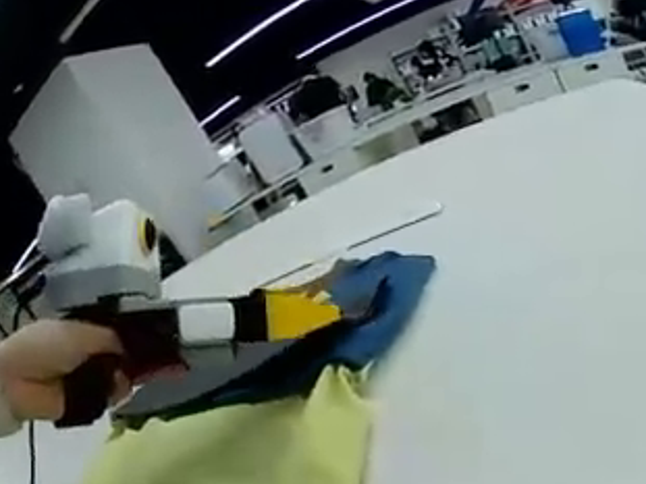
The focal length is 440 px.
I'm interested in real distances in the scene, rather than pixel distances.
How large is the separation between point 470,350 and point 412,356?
0.129 ft

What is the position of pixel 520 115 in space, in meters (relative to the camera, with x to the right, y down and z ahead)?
(0.418, -0.300, 0.870)

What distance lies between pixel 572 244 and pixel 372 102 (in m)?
5.808

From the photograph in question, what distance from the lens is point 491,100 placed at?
2.101 meters

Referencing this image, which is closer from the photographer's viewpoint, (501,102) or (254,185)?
(501,102)

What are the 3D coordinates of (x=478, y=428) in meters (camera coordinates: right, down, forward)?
(0.069, 0.079, 0.170)

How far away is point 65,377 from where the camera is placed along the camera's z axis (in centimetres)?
22.1

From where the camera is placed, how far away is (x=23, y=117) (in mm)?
2840

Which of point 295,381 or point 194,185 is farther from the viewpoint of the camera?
point 194,185

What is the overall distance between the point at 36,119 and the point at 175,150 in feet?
3.946

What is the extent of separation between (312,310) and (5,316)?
6.912 meters

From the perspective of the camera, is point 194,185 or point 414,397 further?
point 194,185

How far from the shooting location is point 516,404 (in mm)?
171

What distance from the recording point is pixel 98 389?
0.749 ft

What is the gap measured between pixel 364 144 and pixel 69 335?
2.386 meters

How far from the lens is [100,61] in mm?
2859

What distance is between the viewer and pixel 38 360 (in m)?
0.206

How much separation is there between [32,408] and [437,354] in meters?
0.245

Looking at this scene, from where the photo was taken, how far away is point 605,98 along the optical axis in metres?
0.668

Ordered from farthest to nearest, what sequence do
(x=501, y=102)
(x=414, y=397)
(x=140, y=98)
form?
(x=140, y=98) → (x=501, y=102) → (x=414, y=397)

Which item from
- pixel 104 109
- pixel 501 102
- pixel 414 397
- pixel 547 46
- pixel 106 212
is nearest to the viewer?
pixel 414 397

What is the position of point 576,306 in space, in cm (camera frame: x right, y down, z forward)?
(13.8, 2.8, 21.0)

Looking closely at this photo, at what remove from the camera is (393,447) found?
0.187 m
